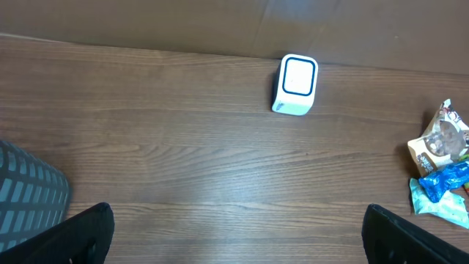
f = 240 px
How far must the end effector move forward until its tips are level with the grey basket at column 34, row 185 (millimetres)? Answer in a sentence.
Along the tool axis, the grey basket at column 34, row 185 sits beyond the tool tip by 194 millimetres.
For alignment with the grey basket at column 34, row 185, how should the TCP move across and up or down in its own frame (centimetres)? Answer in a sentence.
The in-plane displacement from the gripper axis to the grey basket at column 34, row 185 amounts to 28 centimetres left and 14 centimetres down.
